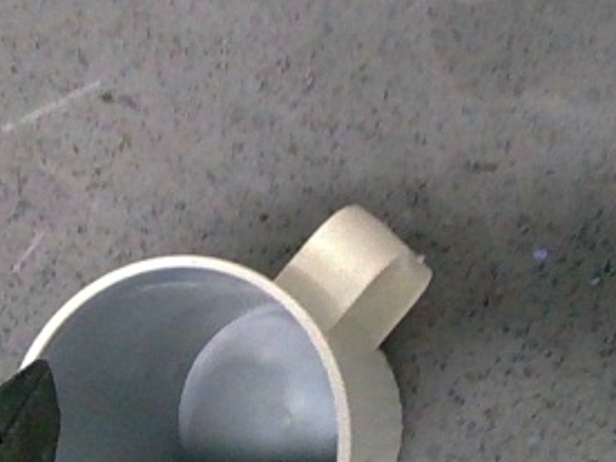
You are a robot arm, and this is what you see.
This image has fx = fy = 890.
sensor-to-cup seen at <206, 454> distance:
29.2 centimetres.
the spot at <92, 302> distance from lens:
21.1 centimetres.
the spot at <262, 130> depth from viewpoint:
30.9 centimetres.
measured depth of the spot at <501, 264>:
28.1 centimetres.
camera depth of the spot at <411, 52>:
30.0 centimetres.
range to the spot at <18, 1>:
34.4 centimetres.
